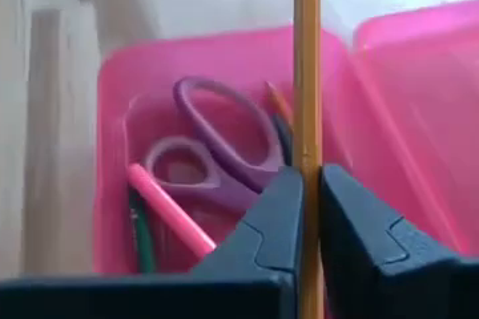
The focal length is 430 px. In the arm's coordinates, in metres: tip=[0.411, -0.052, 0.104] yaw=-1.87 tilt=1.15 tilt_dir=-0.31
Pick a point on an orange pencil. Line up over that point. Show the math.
Orange pencil: pixel (306, 41)
Where the gripper would land: (305, 182)
Error right in the picture ~ -0.001 m
Error up in the picture ~ 0.027 m
Picture right, in the arm's axes = (cos(yaw), sin(yaw)) = (cos(-1.87), sin(-1.87)) = (-0.295, -0.956)
Picture up, in the arm's axes = (-sin(yaw), cos(yaw)) = (0.956, -0.295)
Move = error right * picture right + error up * picture up = -0.001 * (-0.295, -0.956) + 0.027 * (0.956, -0.295) = (0.026, -0.007) m
New position = tip + move = (0.411, -0.052) + (0.026, -0.007) = (0.437, -0.059) m
Distance to move = sqrt(0.026**2 + (-0.007)**2) = 0.027 m
Lined up before the move (within 0.02 m)? 0.027 >= 0.02, so no
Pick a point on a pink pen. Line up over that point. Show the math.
Pink pen: pixel (169, 206)
Where the gripper would land: (305, 182)
Error right in the picture ~ -0.054 m
Error up in the picture ~ 0.048 m, after correcting for the viewing angle (in raw pixels, the point is below the landing spot)
Picture right, in the arm's axes = (cos(yaw), sin(yaw)) = (cos(-1.87), sin(-1.87)) = (-0.295, -0.956)
Picture up, in the arm's axes = (-sin(yaw), cos(yaw)) = (0.956, -0.295)
Move = error right * picture right + error up * picture up = -0.054 * (-0.295, -0.956) + 0.048 * (0.956, -0.295) = (0.062, 0.037) m
New position = tip + move = (0.411, -0.052) + (0.062, 0.037) = (0.473, -0.015) m
Distance to move = sqrt(0.062**2 + 0.037**2) = 0.072 m
Lined up before the move (within 0.02 m)? 0.072 >= 0.02, so no
